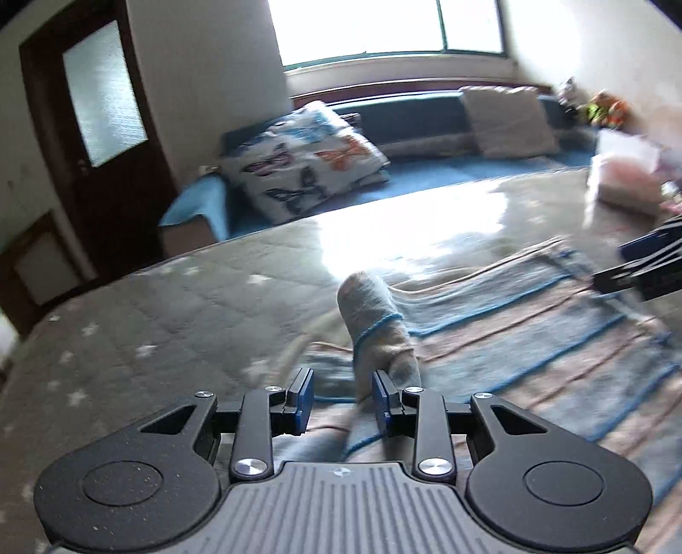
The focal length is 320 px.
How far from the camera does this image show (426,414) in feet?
0.280

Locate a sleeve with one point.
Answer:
[374,324]

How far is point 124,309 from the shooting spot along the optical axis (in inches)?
12.84

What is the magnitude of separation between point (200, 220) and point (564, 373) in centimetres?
104.9

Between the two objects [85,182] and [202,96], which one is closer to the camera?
[202,96]

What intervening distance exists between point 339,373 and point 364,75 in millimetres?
2405

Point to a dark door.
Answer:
(90, 111)

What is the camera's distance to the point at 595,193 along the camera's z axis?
34.4cm

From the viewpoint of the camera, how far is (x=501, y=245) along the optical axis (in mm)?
293

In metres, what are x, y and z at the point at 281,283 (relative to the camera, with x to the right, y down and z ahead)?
(-0.062, -0.015, 0.305)

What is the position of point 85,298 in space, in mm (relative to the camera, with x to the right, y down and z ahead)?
(-411, 1, 375)

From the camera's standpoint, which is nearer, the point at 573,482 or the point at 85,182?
the point at 573,482

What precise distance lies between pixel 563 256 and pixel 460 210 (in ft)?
0.478

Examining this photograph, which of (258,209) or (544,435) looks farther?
(258,209)

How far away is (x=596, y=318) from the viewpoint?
7.70 inches

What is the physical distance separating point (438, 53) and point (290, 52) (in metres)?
1.184

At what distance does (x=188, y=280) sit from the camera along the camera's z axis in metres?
0.345

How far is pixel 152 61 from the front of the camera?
1.112 meters

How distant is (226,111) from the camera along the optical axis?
142.5 centimetres
